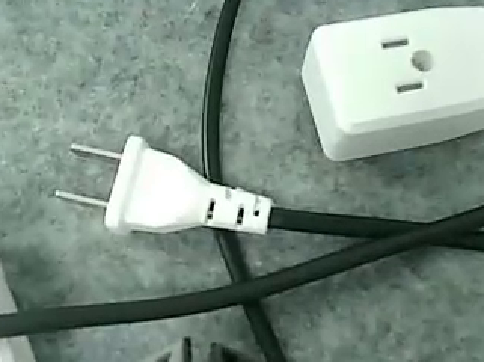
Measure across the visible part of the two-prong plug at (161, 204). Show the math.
Physical span: about 1.9 cm
Endpoints: (148, 232), (181, 162)
Span in pixels = sqrt((181 - 148)^2 + (232 - 162)^2) = 77 px
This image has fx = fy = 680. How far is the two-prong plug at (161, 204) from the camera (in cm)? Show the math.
Distance = focal length * physical span / span in pixels = 680 * 1.9 / 77 = 16.8 cm
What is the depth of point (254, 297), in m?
0.163
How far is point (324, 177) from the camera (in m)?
0.181
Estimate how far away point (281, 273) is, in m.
0.164
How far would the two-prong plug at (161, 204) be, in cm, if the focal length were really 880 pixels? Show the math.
Distance = focal length * physical span / span in pixels = 880 * 1.9 / 77 = 21.7 cm
